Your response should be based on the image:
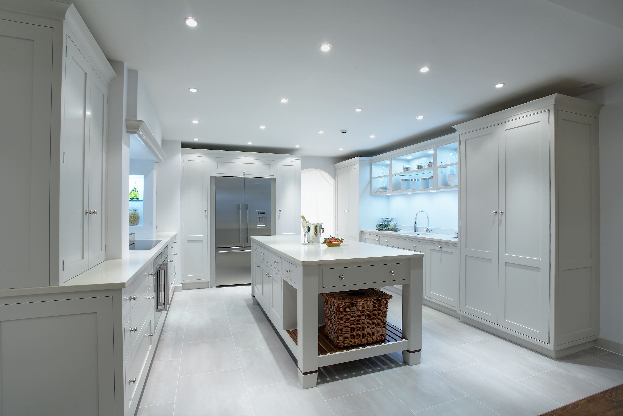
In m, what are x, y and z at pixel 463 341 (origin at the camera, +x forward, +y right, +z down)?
(2.94, 1.46, 1.28)

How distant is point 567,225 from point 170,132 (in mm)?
4823

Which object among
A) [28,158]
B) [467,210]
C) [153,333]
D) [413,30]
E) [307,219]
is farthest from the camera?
[307,219]

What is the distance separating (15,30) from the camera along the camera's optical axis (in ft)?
4.89

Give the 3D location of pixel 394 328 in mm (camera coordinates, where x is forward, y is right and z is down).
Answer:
(2740, 739, 1080)

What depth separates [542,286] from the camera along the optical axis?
2.67m

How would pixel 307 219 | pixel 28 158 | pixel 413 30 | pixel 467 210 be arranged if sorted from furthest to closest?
pixel 307 219 → pixel 467 210 → pixel 413 30 → pixel 28 158

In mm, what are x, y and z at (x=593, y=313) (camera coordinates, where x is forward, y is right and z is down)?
(2801, 2579, 964)

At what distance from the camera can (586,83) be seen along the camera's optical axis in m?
2.67

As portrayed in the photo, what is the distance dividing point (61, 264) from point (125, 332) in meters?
0.47

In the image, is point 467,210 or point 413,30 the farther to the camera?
point 467,210

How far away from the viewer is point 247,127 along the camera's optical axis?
4258mm

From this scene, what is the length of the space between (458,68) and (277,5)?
1537 mm

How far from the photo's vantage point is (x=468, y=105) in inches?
129

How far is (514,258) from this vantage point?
2906 millimetres

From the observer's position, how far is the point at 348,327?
236 centimetres

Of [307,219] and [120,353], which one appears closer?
[120,353]

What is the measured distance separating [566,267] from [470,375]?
130 centimetres

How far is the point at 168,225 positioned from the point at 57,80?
3565 millimetres

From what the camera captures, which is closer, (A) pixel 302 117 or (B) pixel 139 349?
(B) pixel 139 349

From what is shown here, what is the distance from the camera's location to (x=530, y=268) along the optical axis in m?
2.78

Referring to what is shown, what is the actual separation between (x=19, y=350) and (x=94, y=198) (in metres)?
0.96

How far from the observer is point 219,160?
17.0 feet
